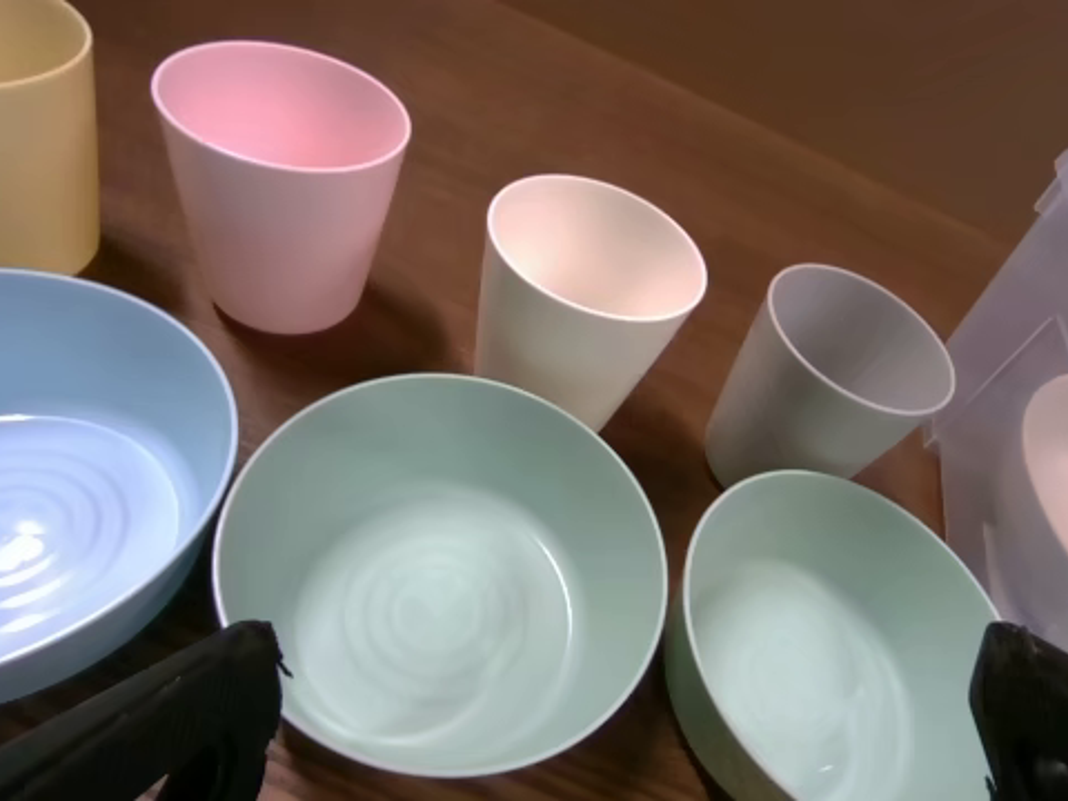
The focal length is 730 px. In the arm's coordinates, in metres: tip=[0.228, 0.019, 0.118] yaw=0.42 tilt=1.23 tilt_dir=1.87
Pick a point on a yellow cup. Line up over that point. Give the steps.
Yellow cup: pixel (10, 208)
Spot straight below the gripper: below the picture
Offset right in the picture: about -0.172 m
Offset up in the picture: about 0.152 m
Picture right, in the arm's axes = (cos(yaw), sin(yaw)) = (cos(0.42), sin(0.42)) = (0.913, 0.408)
Picture up, in the arm's axes = (-sin(yaw), cos(yaw)) = (-0.408, 0.913)
Move = offset right * picture right + offset up * picture up = -0.172 * (0.913, 0.408) + 0.152 * (-0.408, 0.913) = (-0.219, 0.069) m
Goal = tip + move = (0.228, 0.019) + (-0.219, 0.069) = (0.009, 0.088) m
Distance to move = sqrt((-0.219)^2 + 0.069^2) = 0.230 m
Already lined up (within 0.02 m)? 0.230 >= 0.02, so no
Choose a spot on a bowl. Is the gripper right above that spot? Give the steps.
Bowl: pixel (439, 546)
Spot straight below the gripper: below the picture
Offset right in the picture: about -0.020 m
Offset up in the picture: about 0.089 m
Picture right, in the arm's axes = (cos(yaw), sin(yaw)) = (cos(0.42), sin(0.42)) = (0.913, 0.408)
Picture up, in the arm's axes = (-sin(yaw), cos(yaw)) = (-0.408, 0.913)
Move = offset right * picture right + offset up * picture up = -0.020 * (0.913, 0.408) + 0.089 * (-0.408, 0.913) = (-0.055, 0.073) m
Goal = tip + move = (0.228, 0.019) + (-0.055, 0.073) = (0.173, 0.092) m
Distance to move = sqrt((-0.055)^2 + 0.073^2) = 0.091 m
Lined up (within 0.02 m)? 0.091 >= 0.02, so no
